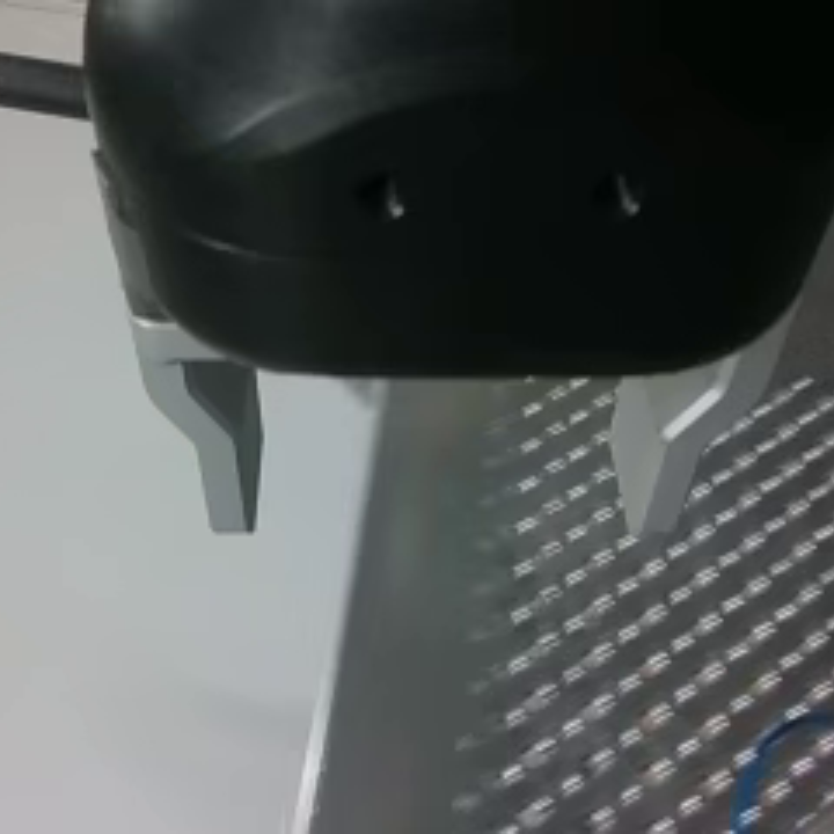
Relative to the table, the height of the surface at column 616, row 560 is zero millimetres.
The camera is three hundred thirty-nine millimetres above the table.
